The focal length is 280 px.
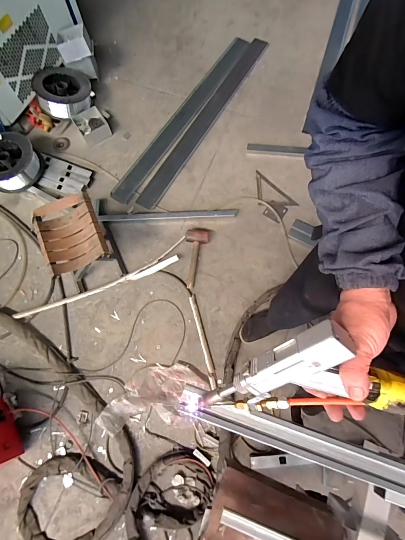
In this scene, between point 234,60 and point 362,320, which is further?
point 234,60

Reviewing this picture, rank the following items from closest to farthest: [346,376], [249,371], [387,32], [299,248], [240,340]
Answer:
[387,32] < [346,376] < [249,371] < [240,340] < [299,248]

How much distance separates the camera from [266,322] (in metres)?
1.231

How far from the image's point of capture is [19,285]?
4.369 ft

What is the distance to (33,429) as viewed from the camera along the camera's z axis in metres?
1.142

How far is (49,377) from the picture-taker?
118.6 centimetres

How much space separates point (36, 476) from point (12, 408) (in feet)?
0.911

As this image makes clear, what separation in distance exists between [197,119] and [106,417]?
1554mm

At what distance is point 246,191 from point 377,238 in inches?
47.38

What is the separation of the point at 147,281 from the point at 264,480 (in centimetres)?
96.4

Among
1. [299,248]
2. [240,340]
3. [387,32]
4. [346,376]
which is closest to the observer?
[387,32]

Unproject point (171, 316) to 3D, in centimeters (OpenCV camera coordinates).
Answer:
(-14.0, 21.1, 127.3)

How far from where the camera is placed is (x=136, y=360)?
4.007 ft

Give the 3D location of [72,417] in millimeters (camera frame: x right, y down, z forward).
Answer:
(-545, 620, 1159)

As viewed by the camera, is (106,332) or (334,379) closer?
(334,379)

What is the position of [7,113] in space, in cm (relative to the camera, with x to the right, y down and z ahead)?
(-100.6, -79.9, 146.5)

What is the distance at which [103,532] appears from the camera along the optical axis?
3.253 ft

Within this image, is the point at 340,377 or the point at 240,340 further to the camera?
the point at 240,340

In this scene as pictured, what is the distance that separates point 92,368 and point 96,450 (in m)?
0.318

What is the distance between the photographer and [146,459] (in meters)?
1.108

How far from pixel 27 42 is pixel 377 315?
6.501 feet

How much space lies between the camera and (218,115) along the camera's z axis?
163.4 centimetres

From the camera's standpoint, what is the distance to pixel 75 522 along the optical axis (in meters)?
1.024
